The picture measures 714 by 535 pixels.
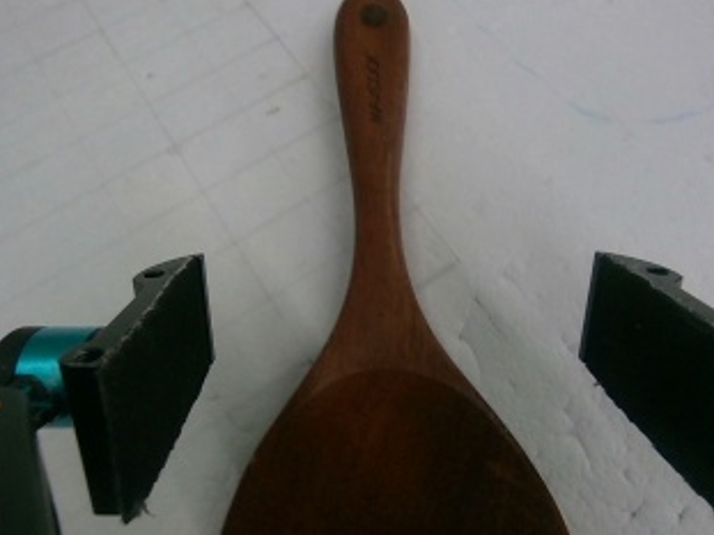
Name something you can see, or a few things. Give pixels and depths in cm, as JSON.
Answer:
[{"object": "dark brown wooden spoon", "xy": [377, 368], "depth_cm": 9.6}]

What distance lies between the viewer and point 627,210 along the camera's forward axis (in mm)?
140

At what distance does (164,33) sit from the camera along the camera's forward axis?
167 millimetres

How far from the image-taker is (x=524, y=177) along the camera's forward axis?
0.14m

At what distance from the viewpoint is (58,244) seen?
0.14 metres

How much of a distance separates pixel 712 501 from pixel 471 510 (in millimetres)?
40

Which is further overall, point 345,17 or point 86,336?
point 345,17

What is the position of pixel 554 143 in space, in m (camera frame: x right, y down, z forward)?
(0.058, -0.037, 0.149)

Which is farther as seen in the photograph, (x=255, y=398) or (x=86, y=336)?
(x=255, y=398)

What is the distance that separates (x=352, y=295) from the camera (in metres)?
0.12

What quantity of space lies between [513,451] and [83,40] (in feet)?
0.60

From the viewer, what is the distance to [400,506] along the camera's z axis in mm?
82

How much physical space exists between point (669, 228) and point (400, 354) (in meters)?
0.09

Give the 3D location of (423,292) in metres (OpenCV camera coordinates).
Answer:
(0.017, 0.007, 0.132)

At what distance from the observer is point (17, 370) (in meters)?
0.07

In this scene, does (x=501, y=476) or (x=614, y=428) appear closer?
(x=501, y=476)

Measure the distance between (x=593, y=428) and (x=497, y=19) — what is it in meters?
0.13

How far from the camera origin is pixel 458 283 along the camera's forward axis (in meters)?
0.13
